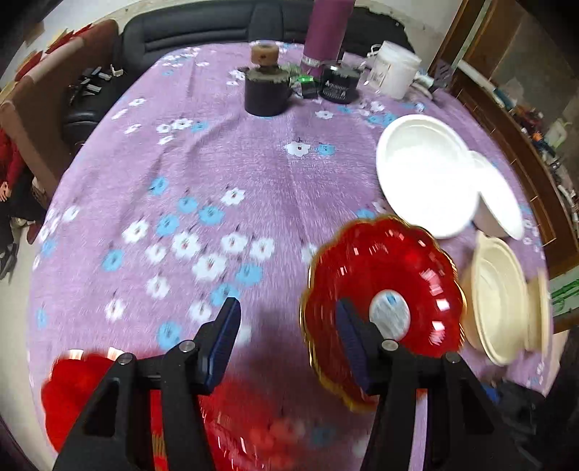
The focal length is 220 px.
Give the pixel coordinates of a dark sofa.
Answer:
(203, 26)

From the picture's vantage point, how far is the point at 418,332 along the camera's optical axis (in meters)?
0.168

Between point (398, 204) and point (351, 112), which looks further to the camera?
point (351, 112)

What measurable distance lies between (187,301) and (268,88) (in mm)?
244

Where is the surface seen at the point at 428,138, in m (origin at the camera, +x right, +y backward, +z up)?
(0.155, -0.190, 0.117)

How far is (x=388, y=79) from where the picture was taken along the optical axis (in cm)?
30.1

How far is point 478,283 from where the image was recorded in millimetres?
154

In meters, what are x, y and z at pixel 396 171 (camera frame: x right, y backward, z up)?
(0.106, -0.192, 0.071)

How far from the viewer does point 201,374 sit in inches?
2.59

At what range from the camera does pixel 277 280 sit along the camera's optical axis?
0.173 m

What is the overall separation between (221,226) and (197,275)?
1.79 inches

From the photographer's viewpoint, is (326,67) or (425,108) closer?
(326,67)

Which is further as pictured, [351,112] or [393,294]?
[351,112]

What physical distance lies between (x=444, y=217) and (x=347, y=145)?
14.1 centimetres

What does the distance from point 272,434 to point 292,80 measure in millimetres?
413

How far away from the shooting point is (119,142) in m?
0.196

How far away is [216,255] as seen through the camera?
173 millimetres

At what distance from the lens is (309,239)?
7.50 inches
